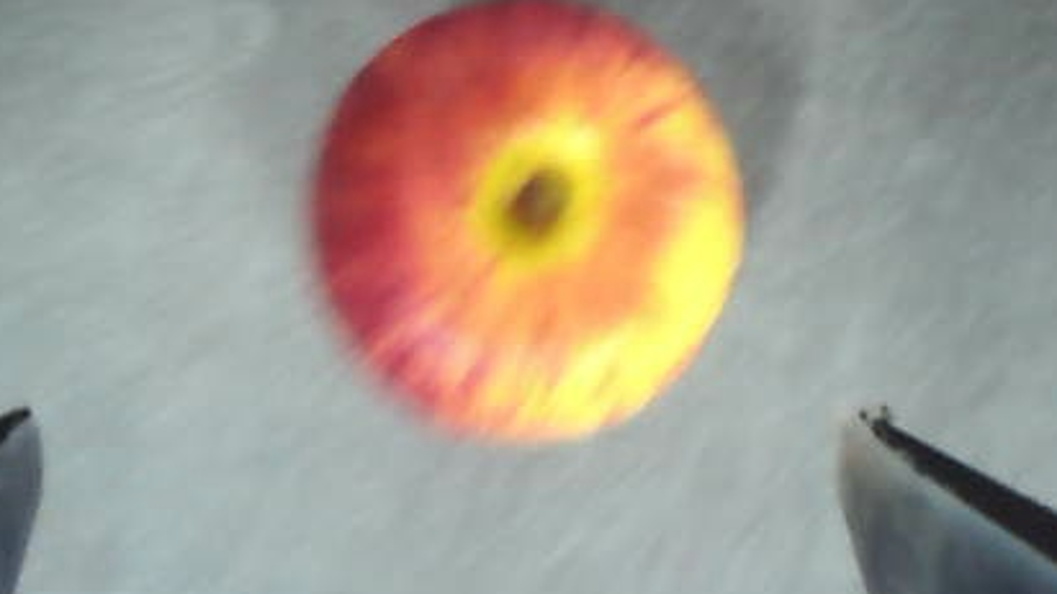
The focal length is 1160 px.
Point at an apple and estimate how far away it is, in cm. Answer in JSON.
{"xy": [528, 194], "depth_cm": 18.4}
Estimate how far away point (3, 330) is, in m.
0.254
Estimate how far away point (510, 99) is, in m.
0.185
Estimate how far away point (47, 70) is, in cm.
25.5
